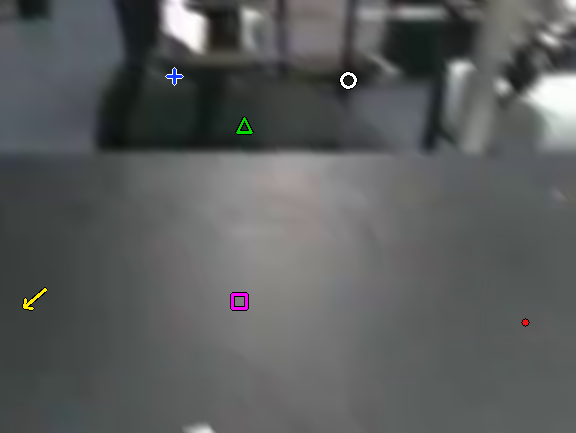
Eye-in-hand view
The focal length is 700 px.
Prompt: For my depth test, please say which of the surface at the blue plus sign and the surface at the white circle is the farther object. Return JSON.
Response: {"answer": "surface at the white circle"}

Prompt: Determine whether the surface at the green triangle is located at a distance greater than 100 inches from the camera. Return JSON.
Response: {"answer": false}

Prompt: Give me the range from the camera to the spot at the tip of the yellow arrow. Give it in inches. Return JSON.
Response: {"answer_in": 12}

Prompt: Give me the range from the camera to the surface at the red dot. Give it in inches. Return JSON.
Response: {"answer_in": 13}

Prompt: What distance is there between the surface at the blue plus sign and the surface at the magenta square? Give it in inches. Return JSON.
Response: {"answer_in": 48}

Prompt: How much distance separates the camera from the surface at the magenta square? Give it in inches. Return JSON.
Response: {"answer_in": 13}

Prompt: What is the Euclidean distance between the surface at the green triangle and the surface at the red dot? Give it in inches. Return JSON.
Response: {"answer_in": 50}

